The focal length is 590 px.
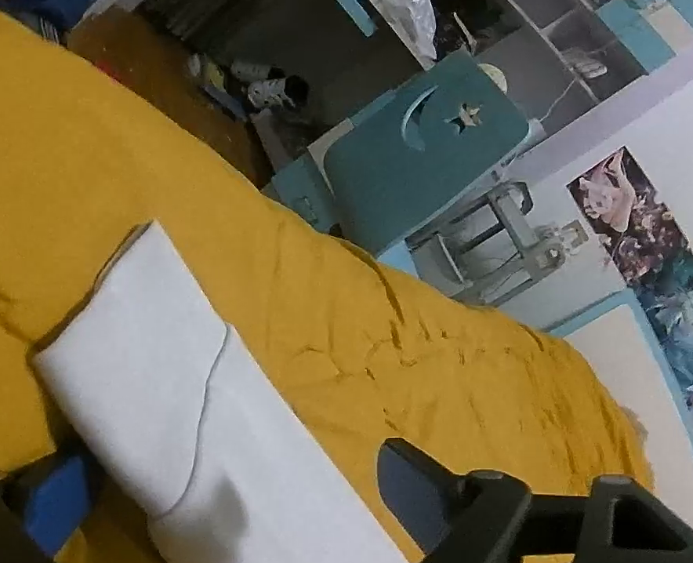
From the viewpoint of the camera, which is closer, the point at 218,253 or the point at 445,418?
the point at 218,253

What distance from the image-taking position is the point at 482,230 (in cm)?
195.4

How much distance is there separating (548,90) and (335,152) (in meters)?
1.123

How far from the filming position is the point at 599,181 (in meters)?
2.070

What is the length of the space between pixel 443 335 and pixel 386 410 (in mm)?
317

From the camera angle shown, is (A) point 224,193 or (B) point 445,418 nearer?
(A) point 224,193

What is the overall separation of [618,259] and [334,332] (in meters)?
1.884

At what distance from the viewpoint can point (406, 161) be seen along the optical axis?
3.845ft

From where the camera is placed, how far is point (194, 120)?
205.9 cm

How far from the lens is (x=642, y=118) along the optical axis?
6.719 feet

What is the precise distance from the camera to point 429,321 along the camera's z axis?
2.295ft

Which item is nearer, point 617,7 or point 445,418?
point 445,418

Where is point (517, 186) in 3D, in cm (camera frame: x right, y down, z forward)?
(54.8, -30.1, 179.6)

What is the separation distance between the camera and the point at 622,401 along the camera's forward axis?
184.6cm

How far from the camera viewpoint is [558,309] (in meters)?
2.027

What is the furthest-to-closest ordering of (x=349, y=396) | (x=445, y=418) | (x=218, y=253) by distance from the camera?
(x=445, y=418), (x=349, y=396), (x=218, y=253)

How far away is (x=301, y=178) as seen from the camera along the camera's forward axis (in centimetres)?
180.4

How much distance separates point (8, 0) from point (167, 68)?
2.684 ft

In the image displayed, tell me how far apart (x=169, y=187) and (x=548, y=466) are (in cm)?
112.8

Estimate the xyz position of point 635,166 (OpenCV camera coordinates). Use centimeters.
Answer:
(112.0, -43.8, 202.3)

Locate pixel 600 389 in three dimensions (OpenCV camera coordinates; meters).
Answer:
(0.766, 0.305, 1.607)

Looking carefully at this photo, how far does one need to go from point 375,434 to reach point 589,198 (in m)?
1.947

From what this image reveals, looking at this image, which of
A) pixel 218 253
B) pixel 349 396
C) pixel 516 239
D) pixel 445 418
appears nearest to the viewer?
pixel 218 253
